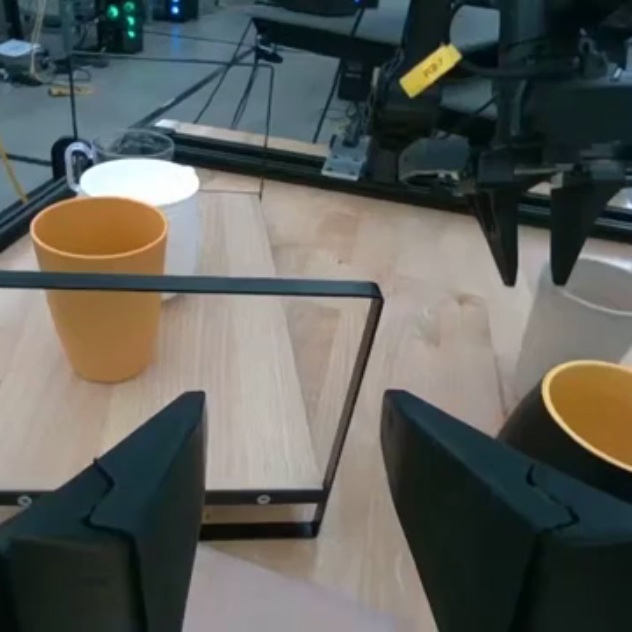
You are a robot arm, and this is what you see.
Estimate the straight-line distance from the gripper tips to the dark matte mug at (601, 422). No need to be exact. Reply in plain English. Around 0.31 m to the dark matte mug at (601, 422).
